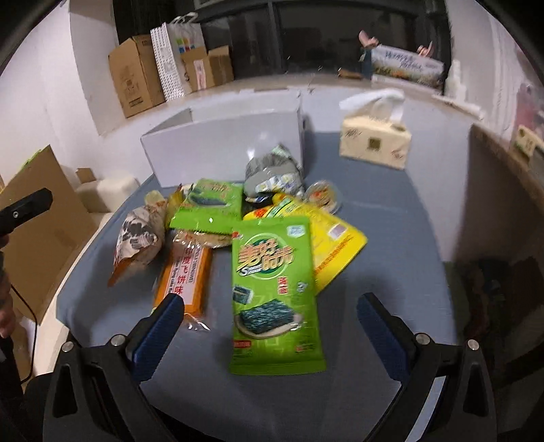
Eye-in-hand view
Operator: Would the cream tissue pack be in the half of this photo touching the neighbouring image if the neighbour went on the left?
Robot: no
Operator: For a loop over y counting down from height-1 in top-left-origin pixel coordinates, which is reached first, the green seaweed snack packet at (276,329) or the cream tissue pack?
Robot: the green seaweed snack packet
Operator: If the image were flipped only top to bottom, which side of the cream tissue pack would the green seaweed snack packet at (276,329) be on, right or left?
Robot: left
Operator: A graduated filter darkens the photo progressively toward its top edge. Which of the green seaweed snack packet at (276,329) or the cream tissue pack gets darkened more?
Robot: the cream tissue pack
